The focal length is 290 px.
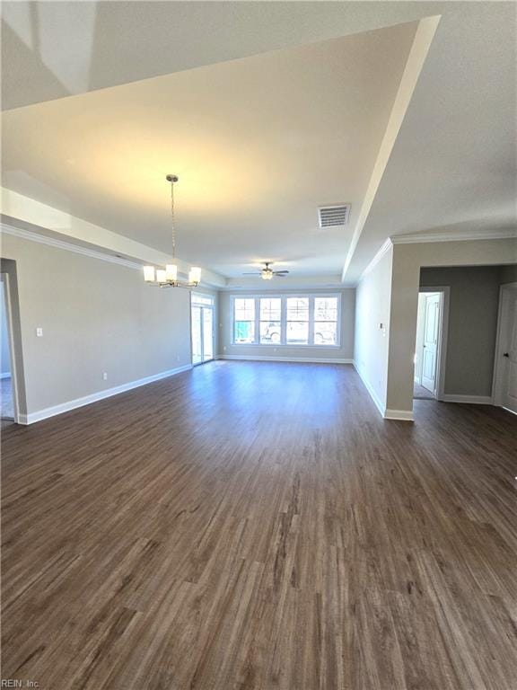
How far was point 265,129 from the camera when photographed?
2188mm

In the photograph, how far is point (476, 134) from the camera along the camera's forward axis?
1.84 meters

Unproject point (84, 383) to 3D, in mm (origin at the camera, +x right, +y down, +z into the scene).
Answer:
(-3031, 666, 5113)

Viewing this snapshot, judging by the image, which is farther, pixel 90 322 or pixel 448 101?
pixel 90 322

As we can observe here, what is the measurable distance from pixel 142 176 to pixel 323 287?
7.60 metres

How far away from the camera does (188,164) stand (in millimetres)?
2709

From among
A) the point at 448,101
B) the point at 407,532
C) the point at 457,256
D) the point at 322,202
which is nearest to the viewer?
the point at 448,101

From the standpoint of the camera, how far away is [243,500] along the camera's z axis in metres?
2.44

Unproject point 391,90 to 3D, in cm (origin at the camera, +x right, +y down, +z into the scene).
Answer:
(81, -154, 178)

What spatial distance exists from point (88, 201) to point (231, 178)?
1.90m

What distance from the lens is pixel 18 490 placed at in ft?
8.32

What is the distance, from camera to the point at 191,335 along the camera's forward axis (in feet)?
28.6

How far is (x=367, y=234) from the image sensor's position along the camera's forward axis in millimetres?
4047

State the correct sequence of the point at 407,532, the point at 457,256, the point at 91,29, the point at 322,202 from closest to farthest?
the point at 91,29 → the point at 407,532 → the point at 322,202 → the point at 457,256

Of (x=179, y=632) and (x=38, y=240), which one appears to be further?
(x=38, y=240)

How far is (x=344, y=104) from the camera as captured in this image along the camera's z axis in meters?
1.92

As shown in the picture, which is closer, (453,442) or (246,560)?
(246,560)

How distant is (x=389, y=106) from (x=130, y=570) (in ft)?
10.9

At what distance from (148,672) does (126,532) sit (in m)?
0.96

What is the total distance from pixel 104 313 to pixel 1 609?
473 centimetres

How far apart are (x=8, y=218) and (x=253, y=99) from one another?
10.7ft

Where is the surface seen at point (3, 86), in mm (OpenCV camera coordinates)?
(-1366, -1380, 1567)

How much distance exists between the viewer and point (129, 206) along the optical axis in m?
3.71
